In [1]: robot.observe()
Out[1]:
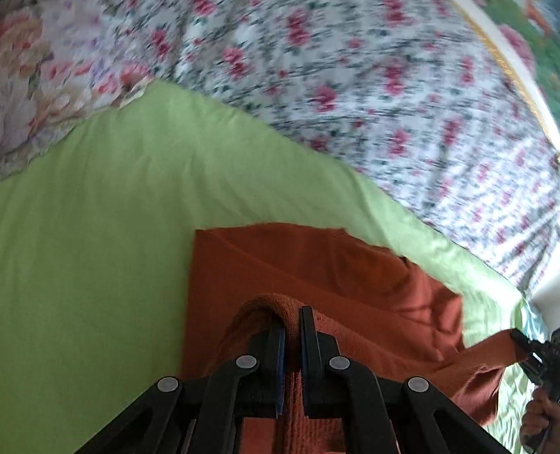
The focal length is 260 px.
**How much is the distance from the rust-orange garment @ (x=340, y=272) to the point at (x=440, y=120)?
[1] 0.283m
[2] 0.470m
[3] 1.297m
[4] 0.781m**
[1]

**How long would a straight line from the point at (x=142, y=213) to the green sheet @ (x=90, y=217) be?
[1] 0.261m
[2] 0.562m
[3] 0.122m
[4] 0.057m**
[4]

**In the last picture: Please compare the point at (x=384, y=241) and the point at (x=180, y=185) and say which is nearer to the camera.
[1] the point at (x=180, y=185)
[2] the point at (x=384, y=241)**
[1]

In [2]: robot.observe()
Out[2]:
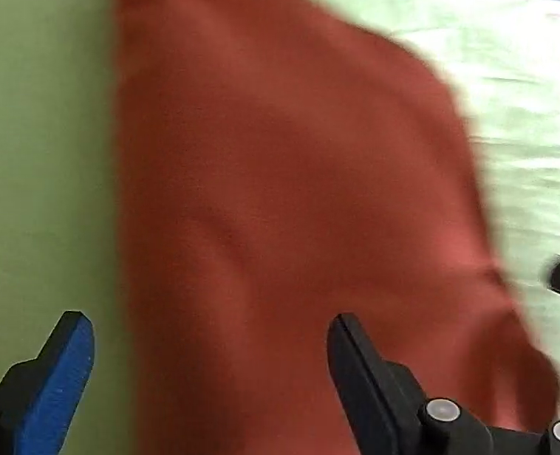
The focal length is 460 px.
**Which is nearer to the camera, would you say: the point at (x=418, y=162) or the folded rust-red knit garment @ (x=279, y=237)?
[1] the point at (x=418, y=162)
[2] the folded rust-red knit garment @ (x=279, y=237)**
[2]

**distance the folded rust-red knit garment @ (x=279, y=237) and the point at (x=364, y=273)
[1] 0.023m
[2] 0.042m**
[2]

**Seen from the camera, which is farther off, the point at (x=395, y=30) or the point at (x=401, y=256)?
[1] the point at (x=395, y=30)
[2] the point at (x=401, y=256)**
[1]

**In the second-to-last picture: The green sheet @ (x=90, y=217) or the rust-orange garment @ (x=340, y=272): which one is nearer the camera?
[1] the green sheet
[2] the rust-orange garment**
[1]

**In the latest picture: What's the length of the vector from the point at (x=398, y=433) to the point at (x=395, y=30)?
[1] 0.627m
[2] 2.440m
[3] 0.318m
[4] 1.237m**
[3]

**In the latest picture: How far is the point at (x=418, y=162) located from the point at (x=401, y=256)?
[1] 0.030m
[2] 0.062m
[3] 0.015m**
[2]

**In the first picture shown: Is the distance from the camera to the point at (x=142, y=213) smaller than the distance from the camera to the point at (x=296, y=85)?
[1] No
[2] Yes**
[2]

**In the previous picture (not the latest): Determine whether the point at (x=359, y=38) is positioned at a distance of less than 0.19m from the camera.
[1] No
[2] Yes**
[1]

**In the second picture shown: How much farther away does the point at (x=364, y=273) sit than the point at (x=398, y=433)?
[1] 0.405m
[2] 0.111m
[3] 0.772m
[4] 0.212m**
[2]

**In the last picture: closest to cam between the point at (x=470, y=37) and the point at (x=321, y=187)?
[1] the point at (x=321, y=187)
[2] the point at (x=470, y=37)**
[1]

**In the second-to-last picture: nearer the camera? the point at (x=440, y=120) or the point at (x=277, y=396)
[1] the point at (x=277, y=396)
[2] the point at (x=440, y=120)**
[1]

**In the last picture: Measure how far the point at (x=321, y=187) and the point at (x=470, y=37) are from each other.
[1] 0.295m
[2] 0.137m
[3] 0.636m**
[1]

